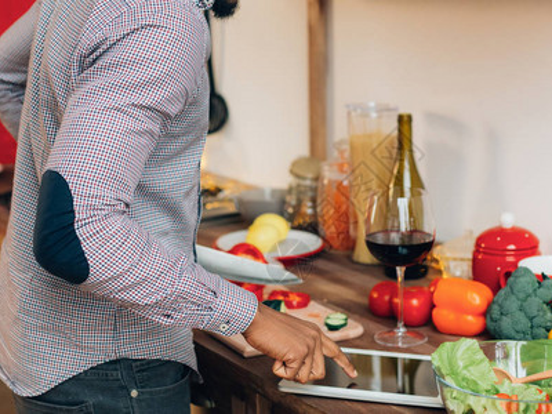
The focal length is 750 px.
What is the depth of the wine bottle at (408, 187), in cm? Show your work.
Edges: (406, 112), (406, 278)
Real size ≈ 33.4 cm
Size in the image = 278 - 112 = 166 px
Distance = focal length × real size / size in the image = 750 × 33.4 / 166 = 150.9 cm
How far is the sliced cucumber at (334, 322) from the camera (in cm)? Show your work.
Edges: (323, 321), (348, 321)
Real size ≈ 4.0 cm
Size in the image = 348 - 323 = 25 px
Distance = focal length × real size / size in the image = 750 × 4.0 / 25 = 120.0 cm
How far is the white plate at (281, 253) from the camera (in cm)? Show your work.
Edges: (213, 245), (324, 245)
Real size ≈ 25.0 cm
Size in the image = 324 - 213 = 111 px
Distance = focal length × real size / size in the image = 750 × 25.0 / 111 = 168.9 cm
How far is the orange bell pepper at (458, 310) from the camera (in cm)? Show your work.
Edges: (432, 298), (493, 298)
Real size ≈ 9.8 cm
Size in the image = 493 - 432 = 61 px
Distance = focal length × real size / size in the image = 750 × 9.8 / 61 = 120.5 cm
